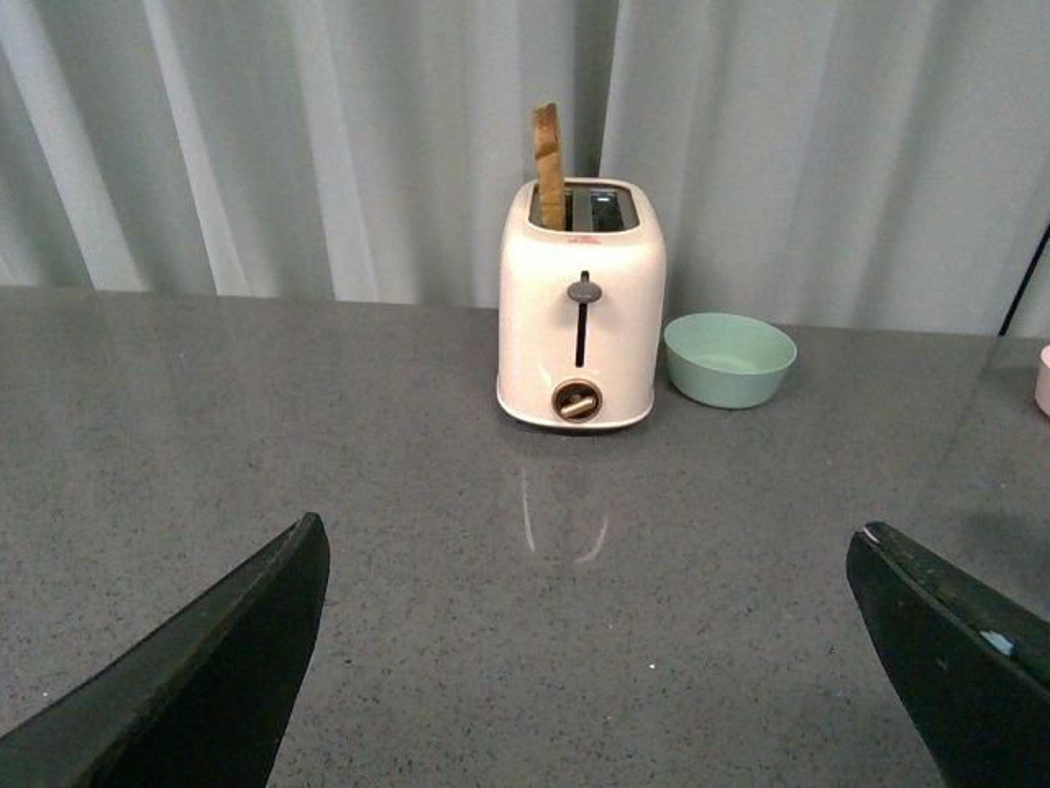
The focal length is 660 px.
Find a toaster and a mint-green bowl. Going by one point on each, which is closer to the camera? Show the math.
Toaster: pixel (581, 286), depth ≈ 46.2 cm
Mint-green bowl: pixel (730, 376), depth ≈ 56.5 cm
Comparison: 46.2 < 56.5
Closer: toaster
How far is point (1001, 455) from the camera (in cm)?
54.4
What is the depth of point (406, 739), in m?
0.33
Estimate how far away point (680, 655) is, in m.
0.37
